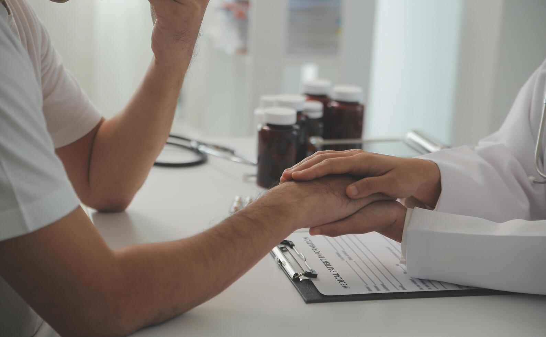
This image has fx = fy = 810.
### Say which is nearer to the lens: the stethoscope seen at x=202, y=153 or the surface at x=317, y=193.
surface at x=317, y=193

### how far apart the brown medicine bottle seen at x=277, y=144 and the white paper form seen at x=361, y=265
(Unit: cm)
28.8

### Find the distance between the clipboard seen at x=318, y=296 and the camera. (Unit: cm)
85.2

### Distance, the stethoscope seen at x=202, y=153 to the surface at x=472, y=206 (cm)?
51.2

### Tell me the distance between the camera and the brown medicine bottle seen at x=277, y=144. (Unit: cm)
114.6

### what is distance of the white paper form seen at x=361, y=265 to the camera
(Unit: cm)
91.4

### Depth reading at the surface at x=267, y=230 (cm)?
83.8

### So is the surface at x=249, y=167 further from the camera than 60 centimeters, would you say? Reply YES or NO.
YES

